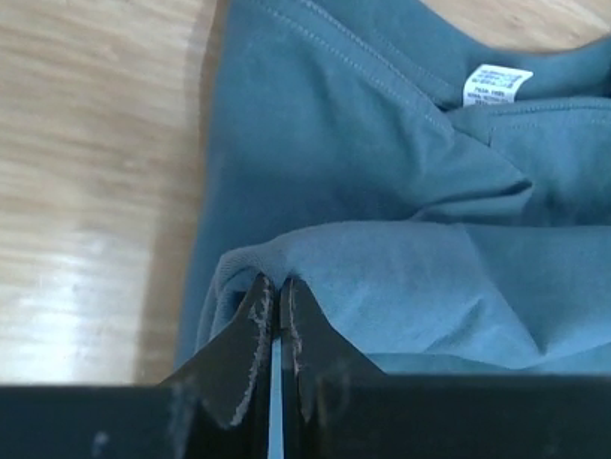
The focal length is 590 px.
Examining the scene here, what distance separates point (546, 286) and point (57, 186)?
181mm

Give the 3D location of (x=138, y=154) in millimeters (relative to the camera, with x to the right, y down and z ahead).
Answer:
(-60, -27, 208)

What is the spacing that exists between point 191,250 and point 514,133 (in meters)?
0.150

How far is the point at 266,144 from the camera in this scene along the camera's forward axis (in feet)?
0.713

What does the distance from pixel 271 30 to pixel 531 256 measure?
12.6cm

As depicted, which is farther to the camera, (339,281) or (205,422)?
(339,281)

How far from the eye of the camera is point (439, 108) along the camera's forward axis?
0.808 feet

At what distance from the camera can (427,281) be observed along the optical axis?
18.0 centimetres

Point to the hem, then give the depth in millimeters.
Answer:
(487, 283), 199 millimeters

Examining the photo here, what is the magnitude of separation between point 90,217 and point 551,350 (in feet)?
0.577

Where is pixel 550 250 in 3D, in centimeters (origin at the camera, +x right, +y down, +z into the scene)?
(9.4, 0.8, 22.6)

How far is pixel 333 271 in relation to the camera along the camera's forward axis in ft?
0.518

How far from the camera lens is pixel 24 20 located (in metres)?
0.182

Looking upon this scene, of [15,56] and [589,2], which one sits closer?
[15,56]

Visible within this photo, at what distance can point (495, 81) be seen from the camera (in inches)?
9.96

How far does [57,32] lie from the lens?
0.187m

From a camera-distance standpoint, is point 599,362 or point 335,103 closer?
point 335,103

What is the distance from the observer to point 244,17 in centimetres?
20.3
